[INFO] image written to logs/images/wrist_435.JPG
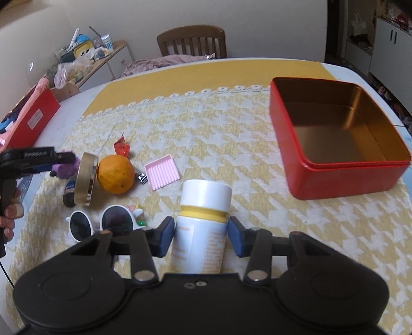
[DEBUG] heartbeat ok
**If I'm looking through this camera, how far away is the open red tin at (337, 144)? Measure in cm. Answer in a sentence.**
The camera sees the open red tin at (337, 144) at a depth of 24.0 centimetres.

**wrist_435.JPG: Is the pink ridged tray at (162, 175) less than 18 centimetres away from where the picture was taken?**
no

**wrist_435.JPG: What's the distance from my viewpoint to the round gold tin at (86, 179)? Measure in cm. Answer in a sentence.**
Along the camera's viewing axis, the round gold tin at (86, 179) is 21.6 centimetres out.

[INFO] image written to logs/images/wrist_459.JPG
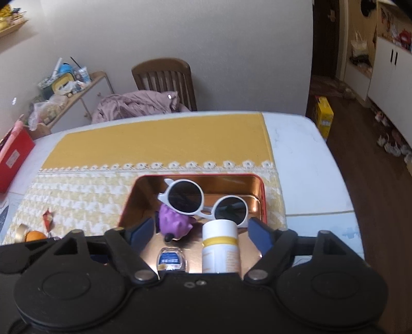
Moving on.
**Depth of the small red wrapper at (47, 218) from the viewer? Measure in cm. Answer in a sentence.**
From the viewpoint of this photo, the small red wrapper at (47, 218) is 31.1 centimetres away.

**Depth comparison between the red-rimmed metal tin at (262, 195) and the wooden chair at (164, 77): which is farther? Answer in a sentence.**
Seen from the camera, of the red-rimmed metal tin at (262, 195) and the wooden chair at (164, 77) the further one is the wooden chair.

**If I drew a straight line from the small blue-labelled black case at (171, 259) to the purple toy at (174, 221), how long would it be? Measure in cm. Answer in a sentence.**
The small blue-labelled black case at (171, 259) and the purple toy at (174, 221) are 5.1 centimetres apart.

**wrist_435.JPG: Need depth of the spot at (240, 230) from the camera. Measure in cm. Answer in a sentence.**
Judging by eye, the spot at (240, 230) is 10.6 centimetres from the camera.

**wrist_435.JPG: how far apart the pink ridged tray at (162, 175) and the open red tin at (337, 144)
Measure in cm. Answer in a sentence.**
Between the pink ridged tray at (162, 175) and the open red tin at (337, 144), the distance is 27.1 centimetres.

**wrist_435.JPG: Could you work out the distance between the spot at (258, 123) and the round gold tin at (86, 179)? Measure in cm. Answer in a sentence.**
The distance separating the spot at (258, 123) and the round gold tin at (86, 179) is roughly 26.8 centimetres.

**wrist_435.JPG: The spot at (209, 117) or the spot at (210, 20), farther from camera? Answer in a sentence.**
Given the spot at (209, 117) and the spot at (210, 20), the farther one from the lens is the spot at (210, 20).

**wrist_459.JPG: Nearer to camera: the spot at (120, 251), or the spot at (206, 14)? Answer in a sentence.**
Of the spot at (206, 14) and the spot at (120, 251), the one nearer the lens is the spot at (120, 251).

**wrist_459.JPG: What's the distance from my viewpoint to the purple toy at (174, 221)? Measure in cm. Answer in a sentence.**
The z-distance from the camera to the purple toy at (174, 221) is 23.5 centimetres.

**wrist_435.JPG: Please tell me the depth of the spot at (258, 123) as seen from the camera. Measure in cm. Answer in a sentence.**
The spot at (258, 123) lies at roughly 29.5 centimetres from the camera.

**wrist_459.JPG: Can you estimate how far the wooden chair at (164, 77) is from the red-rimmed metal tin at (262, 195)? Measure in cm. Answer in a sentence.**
As the crow flies, the red-rimmed metal tin at (262, 195) to the wooden chair at (164, 77) is 103.1 centimetres.

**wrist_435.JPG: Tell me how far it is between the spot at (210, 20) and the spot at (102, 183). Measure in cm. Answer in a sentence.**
In the real scene, the spot at (210, 20) and the spot at (102, 183) are separated by 112.4 centimetres, point to point.

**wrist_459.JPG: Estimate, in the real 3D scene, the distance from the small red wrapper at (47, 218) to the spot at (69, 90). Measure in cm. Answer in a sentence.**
The vector from the small red wrapper at (47, 218) to the spot at (69, 90) has a length of 92.9 centimetres.

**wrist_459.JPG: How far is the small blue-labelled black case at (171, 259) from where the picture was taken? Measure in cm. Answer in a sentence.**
The camera is separated from the small blue-labelled black case at (171, 259) by 22.7 centimetres.

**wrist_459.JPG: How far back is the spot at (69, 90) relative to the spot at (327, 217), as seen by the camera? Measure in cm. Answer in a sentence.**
The extra depth of the spot at (69, 90) over the spot at (327, 217) is 60.6 centimetres.

